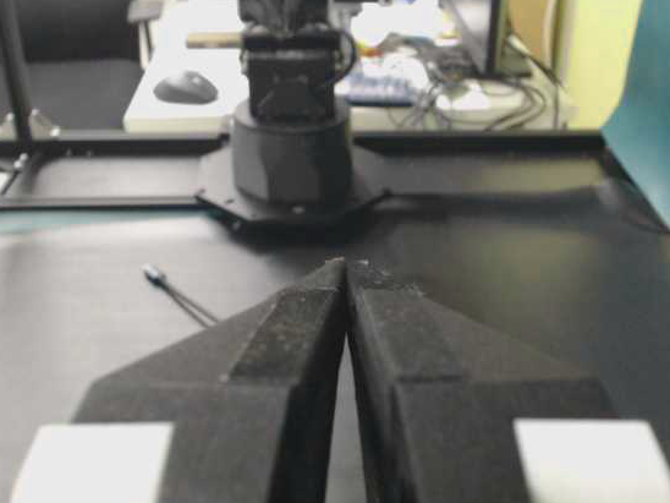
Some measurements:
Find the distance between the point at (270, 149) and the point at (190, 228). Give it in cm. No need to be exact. Roughly 13 centimetres
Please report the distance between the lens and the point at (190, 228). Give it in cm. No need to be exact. Roughly 76 centimetres
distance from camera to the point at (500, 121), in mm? Roughly 1073 millimetres
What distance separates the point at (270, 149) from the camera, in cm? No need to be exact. Roughly 68 centimetres
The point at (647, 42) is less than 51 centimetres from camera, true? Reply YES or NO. NO
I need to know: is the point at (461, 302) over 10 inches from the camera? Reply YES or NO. YES
